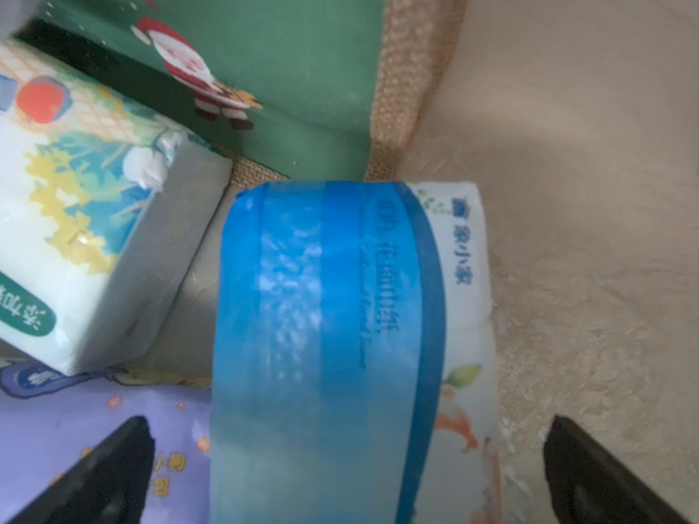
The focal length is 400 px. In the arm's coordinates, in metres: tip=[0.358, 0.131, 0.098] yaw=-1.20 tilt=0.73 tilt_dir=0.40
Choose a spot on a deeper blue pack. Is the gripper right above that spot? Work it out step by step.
Deeper blue pack: pixel (322, 329)
Where the gripper would land: (352, 447)
Error right in the image ≈ -0.006 m
Error up in the image ≈ 0.025 m
Image right, in the arm's axes = (cos(yaw), sin(yaw)) = (cos(-1.20), sin(-1.20)) = (0.362, -0.932)
Image up, in the arm's axes = (-sin(yaw), cos(yaw)) = (0.932, 0.362)
Move = error right · image right + error up · image up = -0.006 · (0.362, -0.932) + 0.025 · (0.932, 0.362) = (0.021, 0.015) m
Target = tip + move = (0.358, 0.131) + (0.021, 0.015) = (0.379, 0.146) m
Distance to move = √(0.021² + 0.015²) = 0.026 m
Lined up (within 0.02 m)? 0.026 ≥ 0.02, so no
